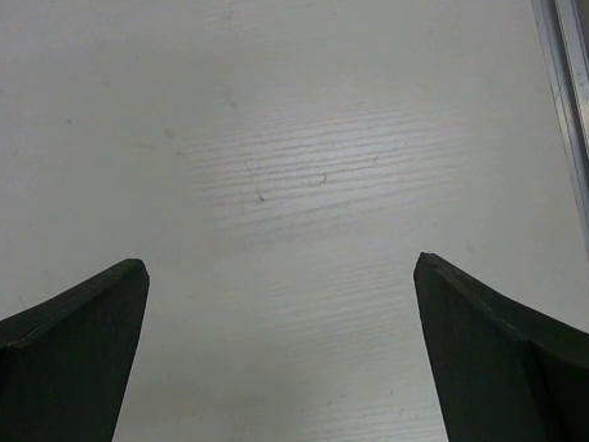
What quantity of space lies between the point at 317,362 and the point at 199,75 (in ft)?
0.59

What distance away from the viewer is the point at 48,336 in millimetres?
93

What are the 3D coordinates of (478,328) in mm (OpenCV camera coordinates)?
(35, 20, 97)

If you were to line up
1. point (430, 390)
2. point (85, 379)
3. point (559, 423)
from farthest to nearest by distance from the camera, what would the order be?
point (430, 390) > point (85, 379) > point (559, 423)

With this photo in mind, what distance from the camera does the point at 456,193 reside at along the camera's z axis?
292 millimetres

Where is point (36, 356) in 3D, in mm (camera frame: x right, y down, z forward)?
(-44, 23, 89)

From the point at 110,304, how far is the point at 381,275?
0.634ft

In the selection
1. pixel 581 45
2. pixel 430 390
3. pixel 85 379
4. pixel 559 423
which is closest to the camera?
pixel 559 423

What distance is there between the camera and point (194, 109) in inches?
11.80

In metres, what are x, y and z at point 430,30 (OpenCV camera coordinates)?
(0.081, -0.114, 0.299)

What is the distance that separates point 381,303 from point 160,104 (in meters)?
0.17

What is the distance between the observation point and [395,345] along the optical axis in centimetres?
28.8

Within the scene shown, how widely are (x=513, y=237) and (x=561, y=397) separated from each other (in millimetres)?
241

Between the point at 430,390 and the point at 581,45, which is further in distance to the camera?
the point at 581,45

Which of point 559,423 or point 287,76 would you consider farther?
point 287,76

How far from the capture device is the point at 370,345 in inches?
11.35

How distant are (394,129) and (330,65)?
0.05 meters

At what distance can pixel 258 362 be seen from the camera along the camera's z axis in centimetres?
29.0

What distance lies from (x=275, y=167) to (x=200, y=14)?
0.341ft

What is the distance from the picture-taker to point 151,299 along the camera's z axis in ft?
0.96

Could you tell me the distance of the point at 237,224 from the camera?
295 millimetres

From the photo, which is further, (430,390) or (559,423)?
(430,390)

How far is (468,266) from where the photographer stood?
290mm
